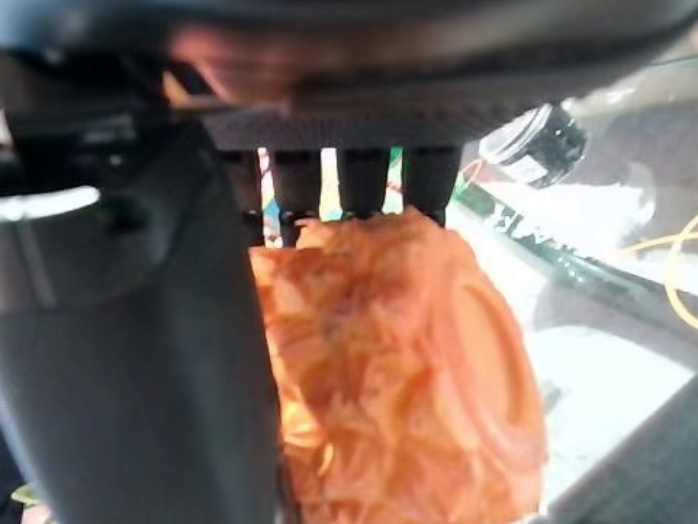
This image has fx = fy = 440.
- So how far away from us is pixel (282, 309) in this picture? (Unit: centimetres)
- 9.7 centimeters
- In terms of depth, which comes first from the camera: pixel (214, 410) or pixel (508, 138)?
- pixel (214, 410)
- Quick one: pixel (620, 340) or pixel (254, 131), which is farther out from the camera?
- pixel (620, 340)
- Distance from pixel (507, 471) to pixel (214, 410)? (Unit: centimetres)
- 6.8 centimeters
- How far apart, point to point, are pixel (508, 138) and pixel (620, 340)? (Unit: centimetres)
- 14.4 centimeters
